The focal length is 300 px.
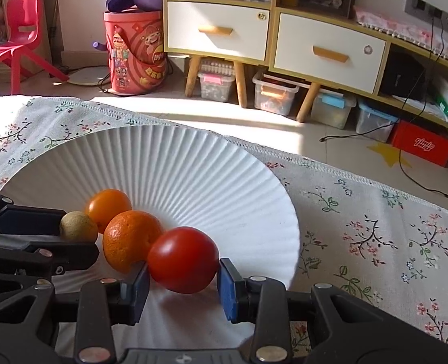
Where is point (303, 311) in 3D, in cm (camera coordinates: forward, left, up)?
(8.6, -2.6, -4.0)

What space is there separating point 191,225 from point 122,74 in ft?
3.502

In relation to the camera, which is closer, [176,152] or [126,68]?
[176,152]

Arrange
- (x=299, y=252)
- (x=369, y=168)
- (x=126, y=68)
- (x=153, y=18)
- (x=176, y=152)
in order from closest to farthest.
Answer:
(x=299, y=252), (x=176, y=152), (x=369, y=168), (x=153, y=18), (x=126, y=68)

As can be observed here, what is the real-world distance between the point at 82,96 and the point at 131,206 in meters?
1.126

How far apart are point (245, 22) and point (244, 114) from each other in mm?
336

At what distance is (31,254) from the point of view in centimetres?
11.2

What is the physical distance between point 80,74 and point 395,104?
4.545 feet

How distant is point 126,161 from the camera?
23.7 centimetres

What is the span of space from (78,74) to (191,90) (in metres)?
0.635

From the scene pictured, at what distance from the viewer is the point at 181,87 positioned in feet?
3.964

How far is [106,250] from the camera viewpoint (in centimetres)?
16.4

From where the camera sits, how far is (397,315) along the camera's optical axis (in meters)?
0.180

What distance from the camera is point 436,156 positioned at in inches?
38.17

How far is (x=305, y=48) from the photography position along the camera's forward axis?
882mm

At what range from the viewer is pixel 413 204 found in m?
0.285

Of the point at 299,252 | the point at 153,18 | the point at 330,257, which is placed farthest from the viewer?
the point at 153,18

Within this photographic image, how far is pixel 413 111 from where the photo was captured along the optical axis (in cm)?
88.6

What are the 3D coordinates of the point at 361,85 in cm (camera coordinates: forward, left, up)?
(89.7, -46.8, 32.2)

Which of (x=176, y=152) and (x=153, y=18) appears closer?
(x=176, y=152)

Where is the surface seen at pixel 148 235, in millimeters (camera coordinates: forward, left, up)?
(165, 43, -30)

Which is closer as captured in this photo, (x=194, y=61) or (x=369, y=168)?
(x=369, y=168)

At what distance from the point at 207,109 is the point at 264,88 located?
22.6 centimetres
